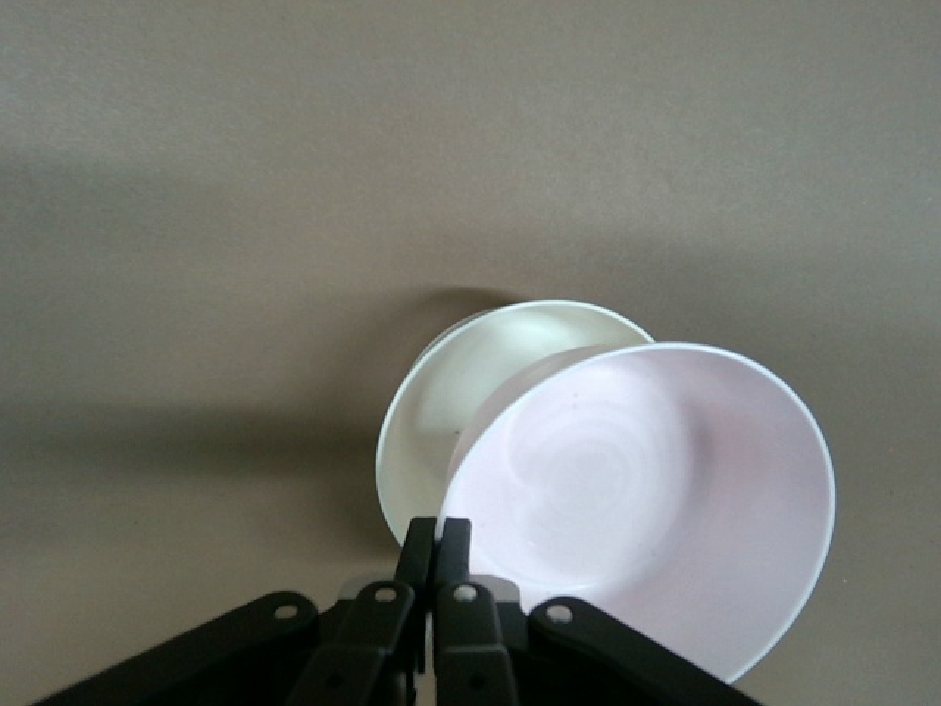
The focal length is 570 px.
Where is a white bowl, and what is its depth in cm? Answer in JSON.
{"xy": [455, 397], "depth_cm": 22.6}
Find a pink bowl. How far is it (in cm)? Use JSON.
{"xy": [655, 491], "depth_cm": 19.9}
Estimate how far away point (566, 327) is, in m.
0.226
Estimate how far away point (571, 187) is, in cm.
22.0
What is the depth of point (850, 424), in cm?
27.9
